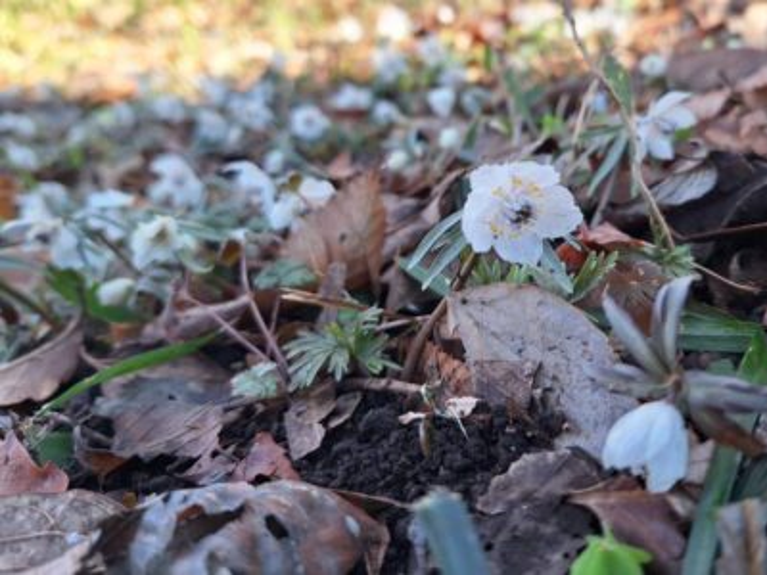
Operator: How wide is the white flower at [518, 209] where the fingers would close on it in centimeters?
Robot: 2 cm
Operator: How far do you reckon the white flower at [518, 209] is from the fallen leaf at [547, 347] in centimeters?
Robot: 3 cm
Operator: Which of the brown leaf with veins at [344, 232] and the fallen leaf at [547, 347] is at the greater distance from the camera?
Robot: The brown leaf with veins
